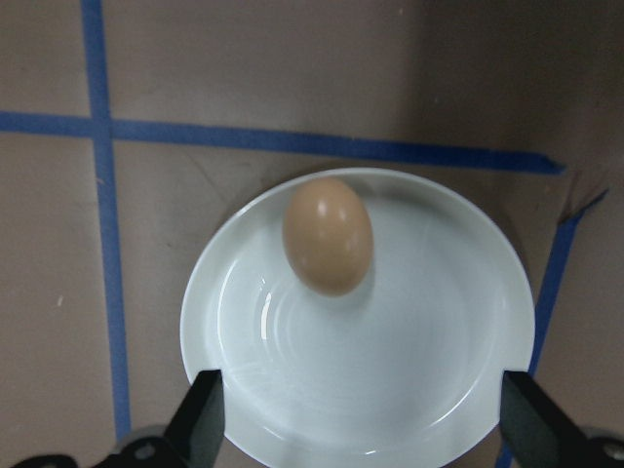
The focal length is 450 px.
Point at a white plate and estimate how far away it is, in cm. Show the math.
Pixel: (468, 370)
Edges: (180, 317), (533, 317)
Size in the image = 533 - 180 = 353 px
True size ≈ 17.9 cm
Depth = focal length × true size / size in the image = 450 × 17.9 / 353 = 22.8 cm
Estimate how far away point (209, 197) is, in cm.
22.9
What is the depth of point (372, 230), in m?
0.23
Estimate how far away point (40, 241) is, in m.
0.24
